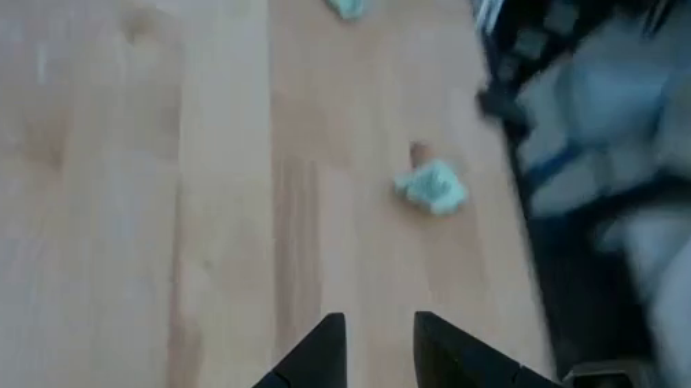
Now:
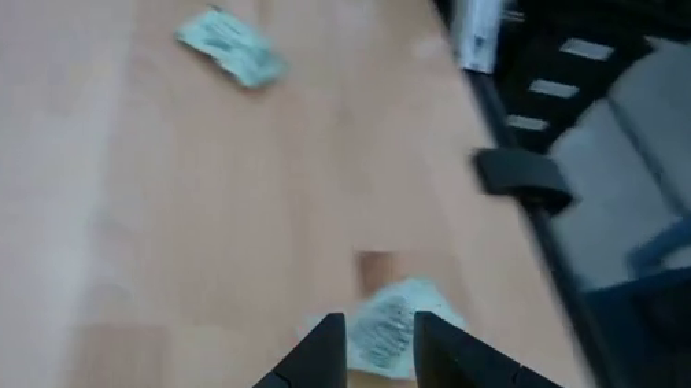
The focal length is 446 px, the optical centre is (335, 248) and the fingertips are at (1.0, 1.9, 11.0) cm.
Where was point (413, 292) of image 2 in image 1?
[441, 168]
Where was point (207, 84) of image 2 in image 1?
[321, 12]
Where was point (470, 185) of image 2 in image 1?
[473, 114]
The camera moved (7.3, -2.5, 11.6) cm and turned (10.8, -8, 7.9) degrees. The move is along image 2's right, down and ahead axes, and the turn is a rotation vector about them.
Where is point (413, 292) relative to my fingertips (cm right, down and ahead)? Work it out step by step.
Match in image 1: (441, 168)
Lens distortion: small
Without the rotation = (441, 168) rotated by (-10.8, 8, -7.9) degrees = (500, 233)
Shift in x = 500 − 413 = 87 px
Pixels from centre = 500 − 335 = 165 px
Depth = (focal length × move right − pixels from centre × move ahead) ÷ shift = (446 × 7.3 − 165 × 11.6) ÷ 87 = (3255.8 − 1914) ÷ 87 = 1341.8 ÷ 87 = 15.4 cm
Right of the camera = (x − centre x) × depth ÷ focal length = (413 − 335) × 15.4 ÷ 446 = 2.7 cm
Down from the camera = (y − centre y) × depth ÷ focal length = (292 − 248) × 15.4 ÷ 446 = 1.5 cm
Offset = (right, down, depth) − fingertips = (2.7, 1.5, 15.4) − (1.0, 1.9, 11.0) = (1.7, -0.4, 4.4) cm
Between the fingers? no
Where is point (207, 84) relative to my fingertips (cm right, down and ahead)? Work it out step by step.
Match in image 1: (321, 12)
Lens distortion: small
Without the rotation = (321, 12) rotated by (-10.8, 8, -7.9) degrees = (358, 110)
Shift in x = 358 − 207 = 151 px
Pixels from centre = 358 − 335 = 23 px
Depth = (focal length × move right − pixels from centre × move ahead) ÷ shift = (446 × 7.3 − 23 × 11.6) ÷ 151 = (3255.8 − 266.8) ÷ 151 = 2989 ÷ 151 = 19.8 cm
Right of the camera = (x − centre x) × depth ÷ focal length = (207 − 335) × 19.8 ÷ 446 = -5.7 cm
Down from the camera = (y − centre y) × depth ÷ focal length = (84 − 248) × 19.8 ÷ 446 = -7.3 cm
Offset = (right, down, depth) − fingertips = (-5.7, -7.3, 19.8) − (1.0, 1.9, 11.0) = (-6.7, -9.2, 8.8) cm
Between the fingers? no
